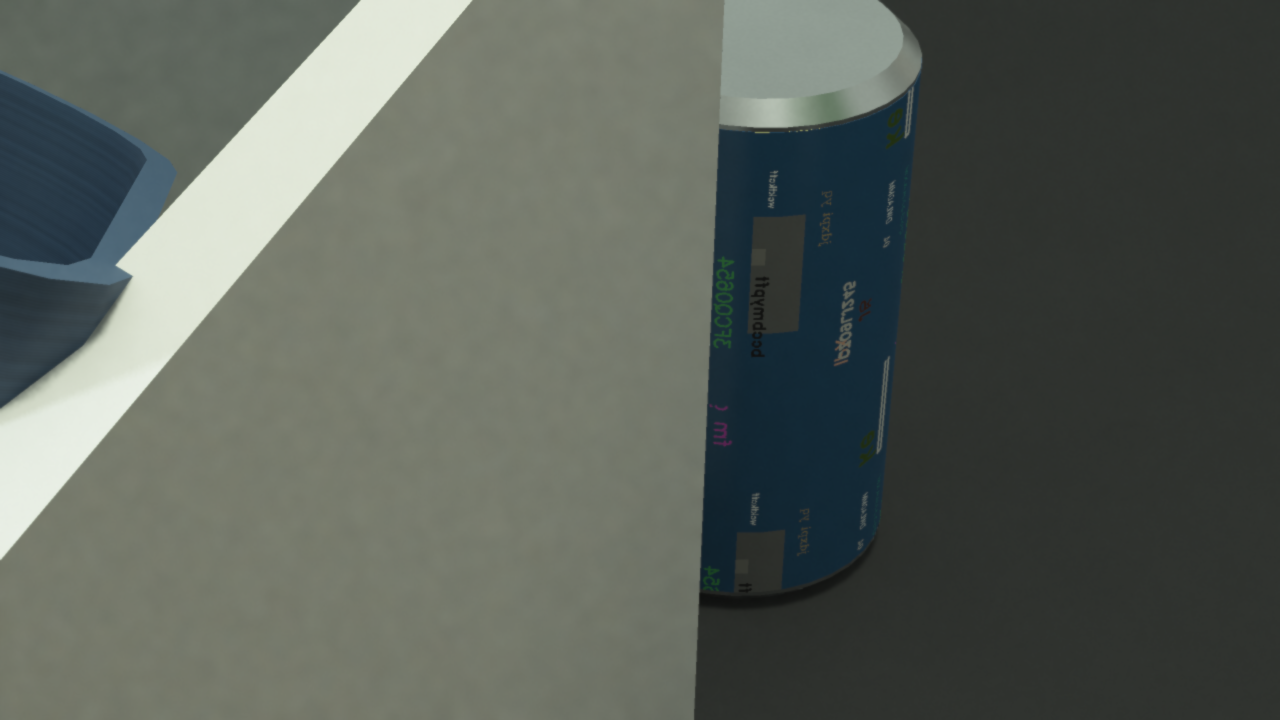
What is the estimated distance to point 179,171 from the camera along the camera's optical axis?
456 mm

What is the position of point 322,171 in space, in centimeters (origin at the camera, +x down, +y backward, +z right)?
(-1.9, -26.4, -3.3)

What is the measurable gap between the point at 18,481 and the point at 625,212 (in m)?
0.175

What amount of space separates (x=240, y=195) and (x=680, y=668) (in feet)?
0.793

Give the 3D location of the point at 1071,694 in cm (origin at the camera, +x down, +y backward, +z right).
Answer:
(6.9, -53.1, 8.9)

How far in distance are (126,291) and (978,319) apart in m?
0.427

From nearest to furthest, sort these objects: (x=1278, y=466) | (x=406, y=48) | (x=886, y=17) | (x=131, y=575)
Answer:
(x=131, y=575)
(x=406, y=48)
(x=886, y=17)
(x=1278, y=466)

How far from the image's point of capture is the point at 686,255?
42.6 cm

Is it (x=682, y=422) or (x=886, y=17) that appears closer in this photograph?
(x=682, y=422)

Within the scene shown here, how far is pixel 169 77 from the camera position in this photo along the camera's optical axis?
44.6 cm

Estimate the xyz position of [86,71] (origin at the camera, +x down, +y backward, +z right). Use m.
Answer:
(-0.051, -0.450, -0.097)

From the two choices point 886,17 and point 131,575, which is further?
point 886,17

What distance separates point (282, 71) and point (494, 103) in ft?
0.438

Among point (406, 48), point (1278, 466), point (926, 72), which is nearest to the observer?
point (406, 48)

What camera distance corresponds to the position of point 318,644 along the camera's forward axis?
11.32 inches

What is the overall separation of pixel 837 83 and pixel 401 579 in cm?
20.8

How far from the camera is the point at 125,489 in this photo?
231mm

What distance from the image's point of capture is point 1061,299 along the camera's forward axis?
2.158ft

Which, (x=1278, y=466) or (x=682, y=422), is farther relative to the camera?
(x=1278, y=466)

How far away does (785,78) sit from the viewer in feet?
1.619

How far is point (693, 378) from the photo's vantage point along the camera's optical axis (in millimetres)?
449

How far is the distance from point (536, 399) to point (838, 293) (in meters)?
0.167

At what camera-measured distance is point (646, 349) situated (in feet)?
1.349
